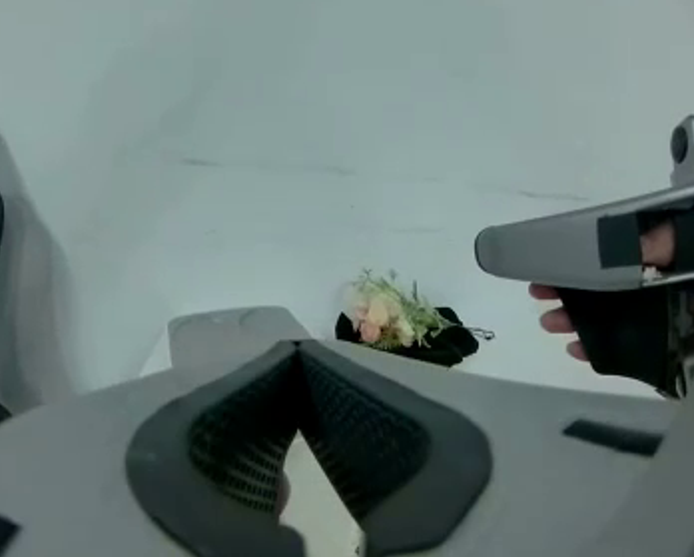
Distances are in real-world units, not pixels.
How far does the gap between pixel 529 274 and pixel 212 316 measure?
42.8 centimetres

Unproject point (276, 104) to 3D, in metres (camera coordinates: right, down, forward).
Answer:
(-0.123, -0.312, 0.471)

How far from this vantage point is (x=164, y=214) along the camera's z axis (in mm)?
501

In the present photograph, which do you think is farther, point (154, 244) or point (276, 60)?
point (154, 244)

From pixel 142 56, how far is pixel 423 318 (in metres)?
0.749

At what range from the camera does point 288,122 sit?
1.607 feet

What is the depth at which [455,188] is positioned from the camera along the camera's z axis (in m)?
0.627

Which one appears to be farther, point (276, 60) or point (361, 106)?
point (361, 106)

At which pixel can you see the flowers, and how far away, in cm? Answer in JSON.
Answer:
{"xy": [405, 318], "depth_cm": 58.3}

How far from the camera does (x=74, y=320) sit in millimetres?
541

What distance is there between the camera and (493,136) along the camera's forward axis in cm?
60.5

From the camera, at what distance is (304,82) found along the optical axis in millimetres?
467

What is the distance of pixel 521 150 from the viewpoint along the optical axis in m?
0.636

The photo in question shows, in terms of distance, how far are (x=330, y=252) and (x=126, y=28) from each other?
1.994 feet

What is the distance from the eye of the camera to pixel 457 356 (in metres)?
0.561

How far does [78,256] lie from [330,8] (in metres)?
0.731

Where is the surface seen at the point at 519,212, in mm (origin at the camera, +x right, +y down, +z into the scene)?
(423, -140, 696)
